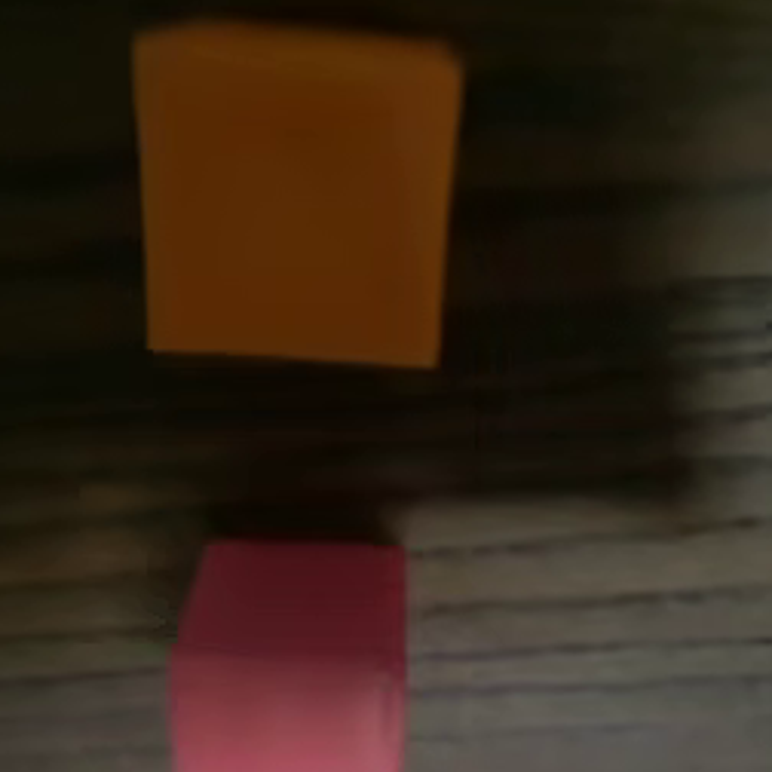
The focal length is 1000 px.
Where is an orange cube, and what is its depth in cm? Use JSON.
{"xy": [298, 121], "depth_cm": 8.0}
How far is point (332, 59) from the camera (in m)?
0.08
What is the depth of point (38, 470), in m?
0.12
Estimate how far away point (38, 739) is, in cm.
14.1
